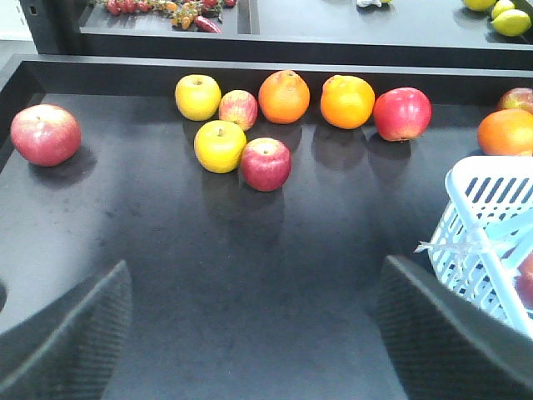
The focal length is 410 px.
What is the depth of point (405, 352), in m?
0.104
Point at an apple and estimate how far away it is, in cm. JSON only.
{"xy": [45, 131], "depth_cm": 59.2}
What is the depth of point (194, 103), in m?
0.702
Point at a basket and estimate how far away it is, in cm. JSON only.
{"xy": [481, 239], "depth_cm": 40.2}
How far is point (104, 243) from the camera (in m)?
0.551
